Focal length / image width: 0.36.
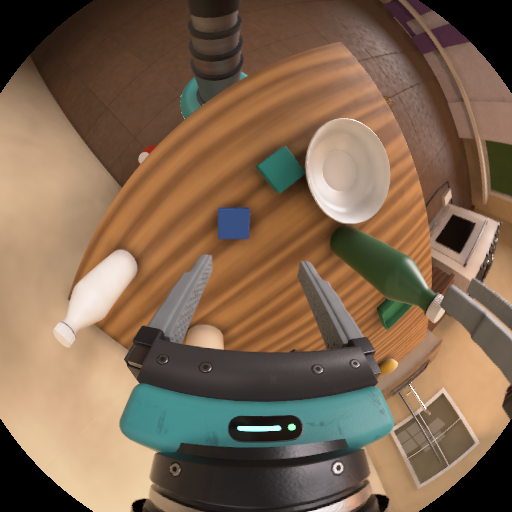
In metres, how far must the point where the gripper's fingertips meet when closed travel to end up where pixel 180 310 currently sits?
0.091

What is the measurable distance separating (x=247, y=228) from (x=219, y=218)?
0.167 ft

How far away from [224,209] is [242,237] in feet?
0.191

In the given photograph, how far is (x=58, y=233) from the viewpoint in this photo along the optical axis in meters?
0.376

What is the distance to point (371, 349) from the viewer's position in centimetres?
6.6

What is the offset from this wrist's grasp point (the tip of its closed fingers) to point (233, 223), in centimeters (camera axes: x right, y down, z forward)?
(-3.8, -6.5, 13.6)

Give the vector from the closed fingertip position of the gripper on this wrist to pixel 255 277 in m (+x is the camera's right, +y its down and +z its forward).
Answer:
(-0.001, 0.034, 0.204)

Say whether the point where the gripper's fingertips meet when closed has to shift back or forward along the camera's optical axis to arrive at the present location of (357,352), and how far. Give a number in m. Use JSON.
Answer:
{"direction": "back", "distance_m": 0.112}

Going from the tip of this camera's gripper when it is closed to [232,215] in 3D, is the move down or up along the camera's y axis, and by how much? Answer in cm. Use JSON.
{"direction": "up", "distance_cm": 7.7}

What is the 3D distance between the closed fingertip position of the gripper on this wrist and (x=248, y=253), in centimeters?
18.1

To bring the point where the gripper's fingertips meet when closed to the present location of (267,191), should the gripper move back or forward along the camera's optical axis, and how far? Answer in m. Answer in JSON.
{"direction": "forward", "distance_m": 0.138}

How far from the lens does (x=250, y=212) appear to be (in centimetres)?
31.7

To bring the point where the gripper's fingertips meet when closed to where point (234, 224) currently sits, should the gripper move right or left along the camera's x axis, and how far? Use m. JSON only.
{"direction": "left", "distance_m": 0.036}

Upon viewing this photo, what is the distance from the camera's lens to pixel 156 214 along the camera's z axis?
290 mm

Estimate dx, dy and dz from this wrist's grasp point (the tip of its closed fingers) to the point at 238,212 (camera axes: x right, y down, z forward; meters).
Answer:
(-0.029, -0.082, 0.130)

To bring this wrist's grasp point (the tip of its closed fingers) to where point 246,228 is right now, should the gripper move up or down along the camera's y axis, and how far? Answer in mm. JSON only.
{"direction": "up", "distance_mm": 57}

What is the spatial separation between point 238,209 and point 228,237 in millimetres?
52

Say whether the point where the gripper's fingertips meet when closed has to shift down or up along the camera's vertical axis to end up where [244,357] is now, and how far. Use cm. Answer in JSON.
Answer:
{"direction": "down", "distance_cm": 2.5}

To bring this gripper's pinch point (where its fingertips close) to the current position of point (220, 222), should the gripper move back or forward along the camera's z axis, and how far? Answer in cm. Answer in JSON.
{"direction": "forward", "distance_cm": 13.2}

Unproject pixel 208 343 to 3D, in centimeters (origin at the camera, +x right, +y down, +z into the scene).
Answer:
(-10.1, 18.7, 35.1)
